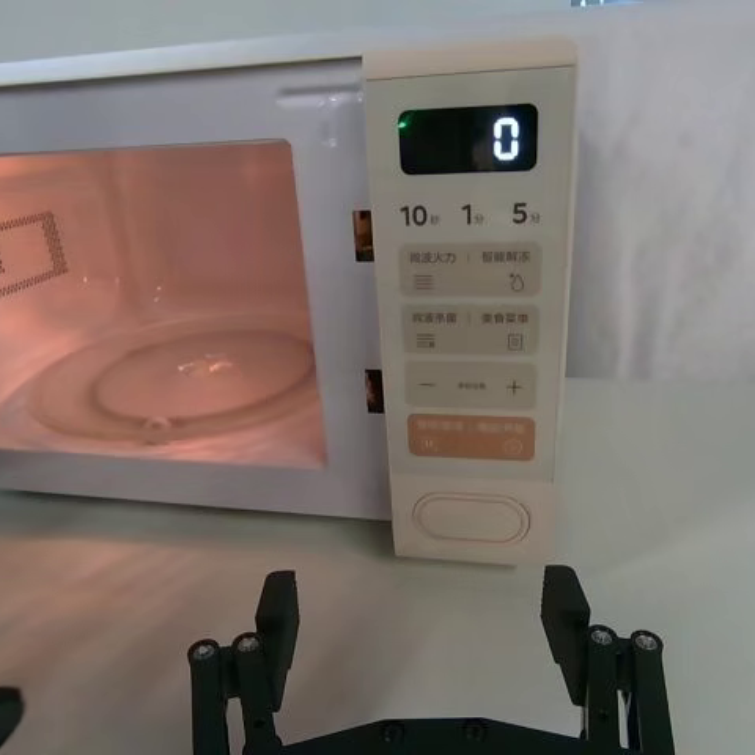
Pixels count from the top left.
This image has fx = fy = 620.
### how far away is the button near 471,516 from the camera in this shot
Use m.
0.307 m

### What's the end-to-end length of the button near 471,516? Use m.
0.057 m

